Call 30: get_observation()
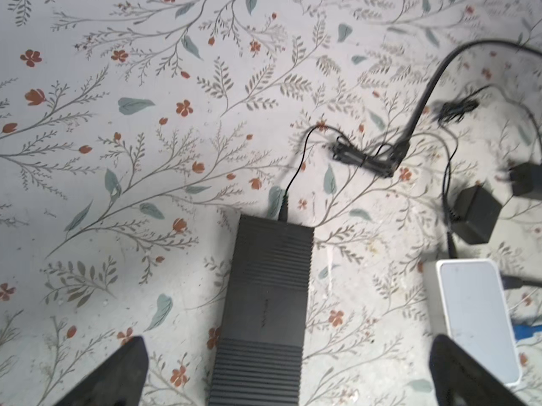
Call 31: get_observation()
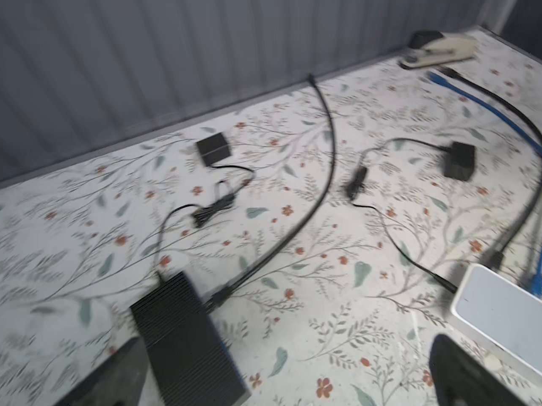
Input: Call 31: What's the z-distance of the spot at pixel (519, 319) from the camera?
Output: Roughly 281 mm
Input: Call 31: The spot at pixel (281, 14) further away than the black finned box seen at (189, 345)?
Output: Yep
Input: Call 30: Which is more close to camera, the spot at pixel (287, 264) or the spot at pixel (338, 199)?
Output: The spot at pixel (287, 264)
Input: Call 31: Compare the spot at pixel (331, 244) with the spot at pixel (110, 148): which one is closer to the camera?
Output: The spot at pixel (331, 244)
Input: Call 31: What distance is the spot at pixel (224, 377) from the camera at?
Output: Roughly 285 mm
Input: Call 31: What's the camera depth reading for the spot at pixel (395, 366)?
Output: Roughly 289 mm
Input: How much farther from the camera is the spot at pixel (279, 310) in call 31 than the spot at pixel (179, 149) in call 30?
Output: 57 mm
